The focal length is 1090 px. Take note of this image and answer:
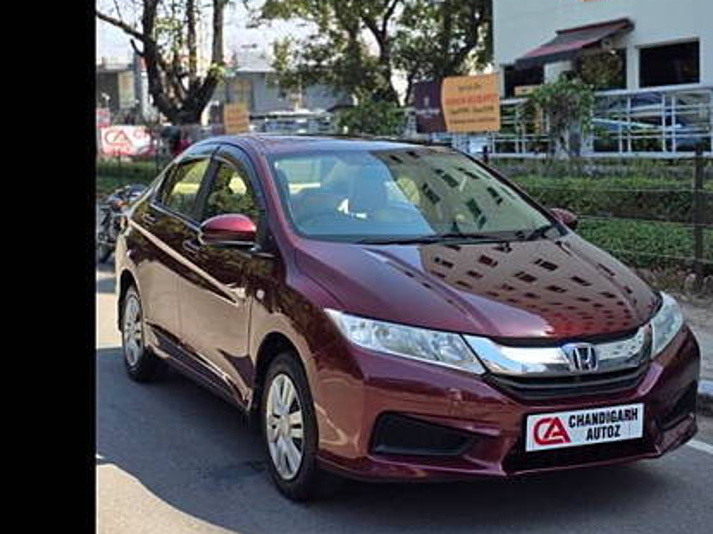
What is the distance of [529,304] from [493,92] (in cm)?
711

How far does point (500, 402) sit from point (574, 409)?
303 mm

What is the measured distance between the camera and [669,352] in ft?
14.8

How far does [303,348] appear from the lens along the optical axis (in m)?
4.50

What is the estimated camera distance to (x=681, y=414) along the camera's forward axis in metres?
4.56

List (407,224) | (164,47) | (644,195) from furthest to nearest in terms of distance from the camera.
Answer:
1. (164,47)
2. (644,195)
3. (407,224)

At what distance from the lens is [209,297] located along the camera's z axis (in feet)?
18.2

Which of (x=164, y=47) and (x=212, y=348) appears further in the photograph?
(x=164, y=47)

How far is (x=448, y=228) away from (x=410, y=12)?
102ft

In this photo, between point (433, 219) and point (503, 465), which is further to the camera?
point (433, 219)

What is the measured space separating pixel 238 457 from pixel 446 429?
156cm

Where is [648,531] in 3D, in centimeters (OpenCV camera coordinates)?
(114, 103, 426)

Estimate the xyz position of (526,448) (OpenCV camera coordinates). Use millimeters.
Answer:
(639, 685, 4128)

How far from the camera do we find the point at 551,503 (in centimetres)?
456

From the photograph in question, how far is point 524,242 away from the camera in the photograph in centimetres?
518

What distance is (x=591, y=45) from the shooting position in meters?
23.4

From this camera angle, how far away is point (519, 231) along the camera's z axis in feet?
17.5

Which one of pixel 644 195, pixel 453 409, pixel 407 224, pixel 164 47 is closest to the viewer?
pixel 453 409

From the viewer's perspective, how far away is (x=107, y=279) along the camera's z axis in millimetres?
12509

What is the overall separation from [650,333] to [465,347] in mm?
858

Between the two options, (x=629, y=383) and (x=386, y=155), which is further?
(x=386, y=155)

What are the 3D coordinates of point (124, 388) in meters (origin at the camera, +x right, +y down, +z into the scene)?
(-1.42, 0.75, 6.87)

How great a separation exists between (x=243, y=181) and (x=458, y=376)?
2030 mm
